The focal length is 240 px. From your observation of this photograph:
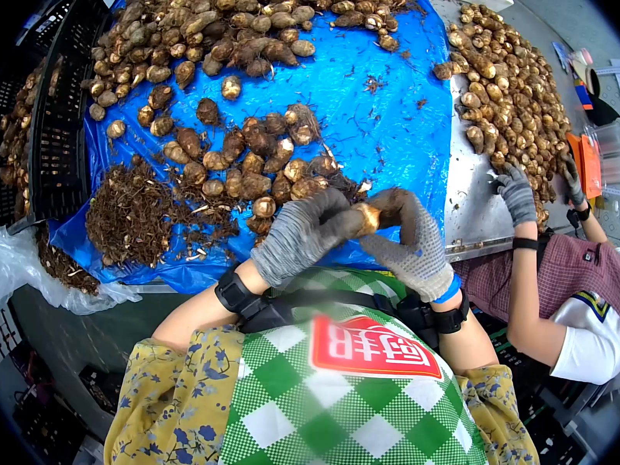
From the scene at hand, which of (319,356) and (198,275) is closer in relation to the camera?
(319,356)

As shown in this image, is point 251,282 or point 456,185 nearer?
point 251,282

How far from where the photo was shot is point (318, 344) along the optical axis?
0.627 ft

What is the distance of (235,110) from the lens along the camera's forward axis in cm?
38.8

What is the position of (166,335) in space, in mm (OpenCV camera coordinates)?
(-178, 126, 234)

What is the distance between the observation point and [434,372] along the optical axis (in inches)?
6.52

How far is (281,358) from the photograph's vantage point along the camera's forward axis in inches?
6.91

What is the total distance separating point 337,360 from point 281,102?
0.417 meters

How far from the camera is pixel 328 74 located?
384 millimetres

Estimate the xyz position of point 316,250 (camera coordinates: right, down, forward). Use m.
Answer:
(0.007, 0.018, 0.239)

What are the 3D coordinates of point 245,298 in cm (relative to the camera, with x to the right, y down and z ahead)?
(-7.0, 7.1, 24.5)

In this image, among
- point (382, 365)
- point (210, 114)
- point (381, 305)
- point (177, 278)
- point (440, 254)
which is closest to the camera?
point (382, 365)

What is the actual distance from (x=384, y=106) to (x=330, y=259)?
0.316 meters

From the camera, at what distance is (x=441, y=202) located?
0.450 metres

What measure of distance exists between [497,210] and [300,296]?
0.543m

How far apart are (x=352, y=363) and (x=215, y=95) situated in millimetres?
477

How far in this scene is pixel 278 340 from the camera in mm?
193

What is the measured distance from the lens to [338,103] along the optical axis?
1.309 feet

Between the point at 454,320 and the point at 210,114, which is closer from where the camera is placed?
the point at 454,320

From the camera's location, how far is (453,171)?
17.32 inches

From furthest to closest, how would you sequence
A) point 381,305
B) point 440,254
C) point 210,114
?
point 210,114
point 381,305
point 440,254

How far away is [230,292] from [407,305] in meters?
0.225

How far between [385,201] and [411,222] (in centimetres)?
3.6
